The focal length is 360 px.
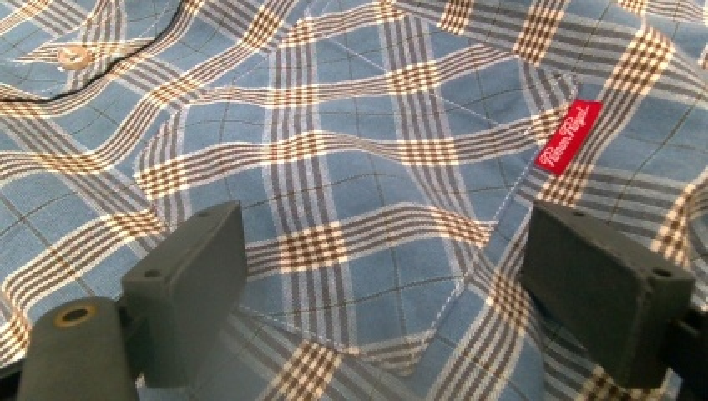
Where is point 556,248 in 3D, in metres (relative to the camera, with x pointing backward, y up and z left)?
(-0.086, -0.011, -0.049)

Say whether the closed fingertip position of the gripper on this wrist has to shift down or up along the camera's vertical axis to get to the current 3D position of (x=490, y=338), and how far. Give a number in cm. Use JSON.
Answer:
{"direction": "down", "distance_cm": 2.8}

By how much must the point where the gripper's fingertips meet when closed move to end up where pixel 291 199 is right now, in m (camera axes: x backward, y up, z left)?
(-0.007, 0.007, 0.029)

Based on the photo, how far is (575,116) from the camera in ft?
0.496

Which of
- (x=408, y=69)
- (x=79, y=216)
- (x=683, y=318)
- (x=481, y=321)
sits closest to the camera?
(x=683, y=318)

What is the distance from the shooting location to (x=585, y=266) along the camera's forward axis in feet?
0.256

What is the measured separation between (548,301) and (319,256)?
61 mm

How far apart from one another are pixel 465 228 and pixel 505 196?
0.026 m

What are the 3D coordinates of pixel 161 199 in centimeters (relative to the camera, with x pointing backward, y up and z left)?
(-13.1, 0.0, 7.0)

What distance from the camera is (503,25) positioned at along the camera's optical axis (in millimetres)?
176

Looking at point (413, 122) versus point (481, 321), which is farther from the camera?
point (413, 122)

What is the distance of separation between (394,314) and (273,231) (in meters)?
0.046

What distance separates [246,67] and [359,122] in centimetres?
7.1

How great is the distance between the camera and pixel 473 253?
4.35 inches

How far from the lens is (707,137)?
0.386 ft

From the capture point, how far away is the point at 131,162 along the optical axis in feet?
0.501

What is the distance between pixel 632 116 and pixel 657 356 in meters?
0.115

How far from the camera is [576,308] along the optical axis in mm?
80

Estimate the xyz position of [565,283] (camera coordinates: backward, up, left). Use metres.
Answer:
(-0.084, -0.019, -0.049)

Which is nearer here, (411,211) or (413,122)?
(411,211)

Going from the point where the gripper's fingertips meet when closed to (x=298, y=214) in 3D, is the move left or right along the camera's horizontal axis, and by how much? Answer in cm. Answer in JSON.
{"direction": "left", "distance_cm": 2.7}

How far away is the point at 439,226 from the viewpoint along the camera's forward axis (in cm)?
11.5

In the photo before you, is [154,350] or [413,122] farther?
[413,122]

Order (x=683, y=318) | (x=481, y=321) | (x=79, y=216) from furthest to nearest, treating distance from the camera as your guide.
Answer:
(x=79, y=216) > (x=481, y=321) > (x=683, y=318)

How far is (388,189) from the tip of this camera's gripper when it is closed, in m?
0.022

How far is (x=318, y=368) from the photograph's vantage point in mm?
91

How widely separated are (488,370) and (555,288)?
0.025m
